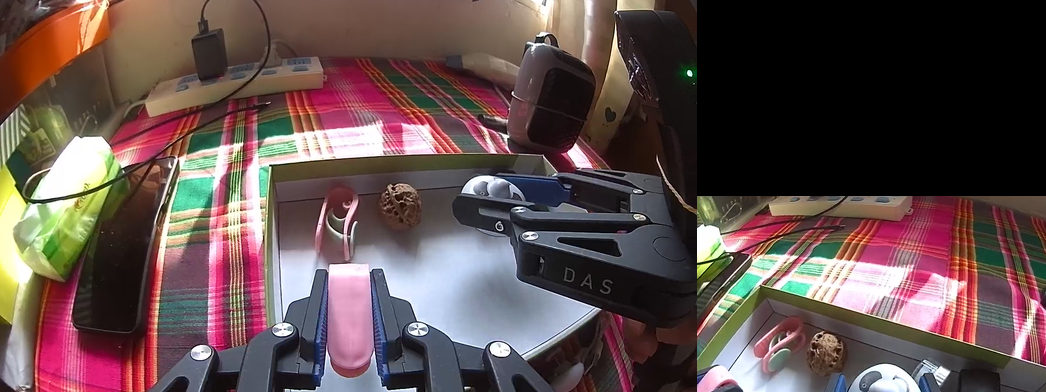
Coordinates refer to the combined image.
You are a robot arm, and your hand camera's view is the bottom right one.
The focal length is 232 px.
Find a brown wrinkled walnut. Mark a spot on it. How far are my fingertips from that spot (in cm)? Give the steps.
Where the fingertips would meet: at (881, 385), depth: about 12.9 cm
Brown wrinkled walnut: at (827, 353), depth: about 14.4 cm
Forward = object depth - fingertip depth = 14.4 - 12.9 = 1.5 cm
Right of the fingertips: about -3.4 cm
Down from the fingertips: about -1.6 cm
Distance = sqrt(forward^2 + right^2 + down^2) = sqrt(1.5^2 + (-3.4)^2 + (-1.6)^2) = 4.0 cm
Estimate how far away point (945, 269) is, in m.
0.230
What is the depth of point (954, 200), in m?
0.350
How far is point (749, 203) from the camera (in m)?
0.421
